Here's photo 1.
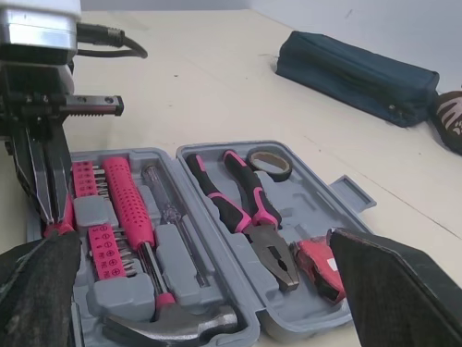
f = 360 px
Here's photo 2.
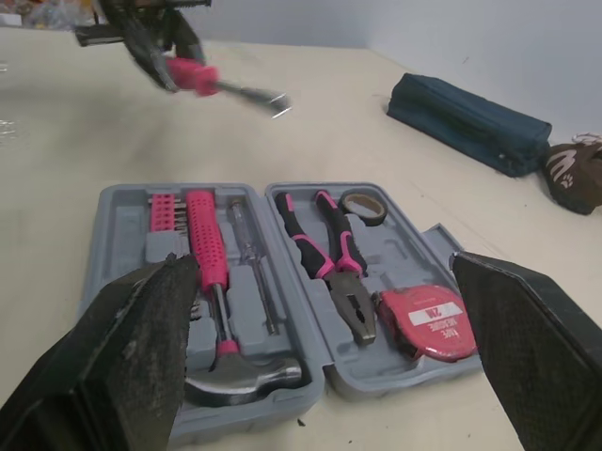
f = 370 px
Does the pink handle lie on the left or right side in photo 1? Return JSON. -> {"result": "left"}
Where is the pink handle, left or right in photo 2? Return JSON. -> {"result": "left"}
